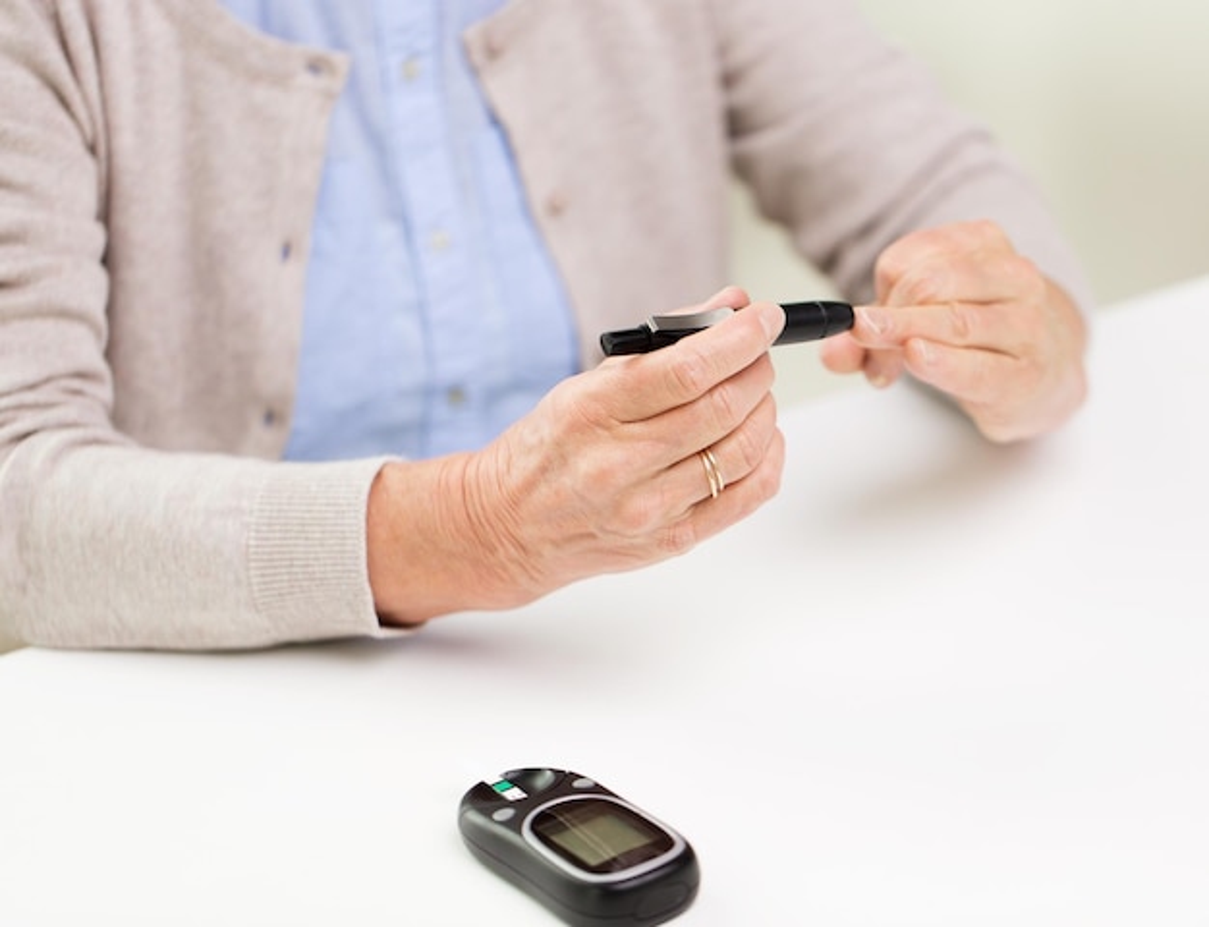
Taking 1.4 meters as the threshold, is the glucometer display screen beyond it from the camera? Return a boolean.
False
how far is the black lancet device seen at <692, 323> from the glucometer display screen seen at <599, 835> in real life
0.185 meters
Please tell me the depth of the black lancet device seen at <692, 323> as seen from the camera.
0.739 meters
Compute the norm of the vector from the point at <55, 545> to the point at <35, 522>.
0.012 meters
Estimate the true distance between the point at <290, 483> and the point at <1053, 630>.
0.292 meters
For this image, determine the depth of the point at <55, 545>.
0.804 meters
